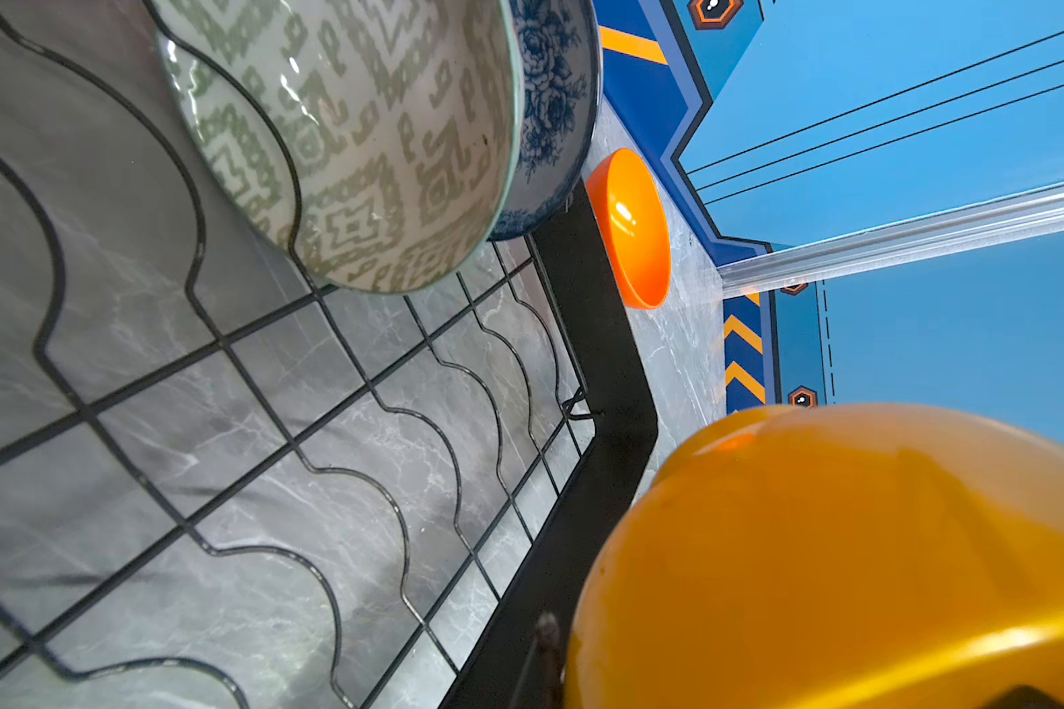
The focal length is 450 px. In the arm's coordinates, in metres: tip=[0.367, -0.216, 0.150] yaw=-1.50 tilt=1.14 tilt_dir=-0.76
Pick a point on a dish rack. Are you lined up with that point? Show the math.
Dish rack: pixel (309, 562)
Where the gripper would land, going straight down: (257, 585)
Gap right in the image ≈ 0.016 m
Gap up in the image ≈ 0.005 m
Image right, in the arm's axes = (cos(yaw), sin(yaw)) = (cos(-1.50), sin(-1.50)) = (0.071, -0.997)
Image up, in the arm's axes = (-sin(yaw), cos(yaw)) = (0.997, 0.071)
Move = gap right × image right + gap up × image up = 0.016 × (0.071, -0.997) + 0.005 × (0.997, 0.071) = (0.006, -0.016) m
Goal = tip + move = (0.367, -0.216) + (0.006, -0.016) = (0.373, -0.232) m
Length of the move = √(0.006² + (-0.016)²) = 0.017 m
Lined up (within 0.02 m)? 0.017 < 0.02, so yes
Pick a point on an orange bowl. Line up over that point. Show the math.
Orange bowl: pixel (623, 187)
Where the gripper would land, going straight down: (257, 585)
Gap right in the image ≈ 0.208 m
Gap up in the image ≈ 0.251 m
Image right, in the arm's axes = (cos(yaw), sin(yaw)) = (cos(-1.50), sin(-1.50)) = (0.071, -0.997)
Image up, in the arm's axes = (-sin(yaw), cos(yaw)) = (0.997, 0.071)
Move = gap right × image right + gap up × image up = 0.208 × (0.071, -0.997) + 0.251 × (0.997, 0.071) = (0.265, -0.190) m
Goal = tip + move = (0.367, -0.216) + (0.265, -0.190) = (0.632, -0.406) m
Length of the move = √(0.265² + (-0.190)²) = 0.326 m
Lined up before moving (within 0.02 m)? 0.326 ≥ 0.02, so no
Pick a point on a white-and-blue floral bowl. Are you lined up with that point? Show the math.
White-and-blue floral bowl: pixel (556, 27)
Where the gripper would land, going straight down: (257, 585)
Gap right in the image ≈ 0.047 m
Gap up in the image ≈ 0.214 m
Image right, in the arm's axes = (cos(yaw), sin(yaw)) = (cos(-1.50), sin(-1.50)) = (0.071, -0.997)
Image up, in the arm's axes = (-sin(yaw), cos(yaw)) = (0.997, 0.071)
Move = gap right × image right + gap up × image up = 0.047 × (0.071, -0.997) + 0.214 × (0.997, 0.071) = (0.217, -0.032) m
Goal = tip + move = (0.367, -0.216) + (0.217, -0.032) = (0.584, -0.248) m
Length of the move = √(0.217² + (-0.032)²) = 0.219 m
Lined up (within 0.02 m)? 0.219 ≥ 0.02, so no
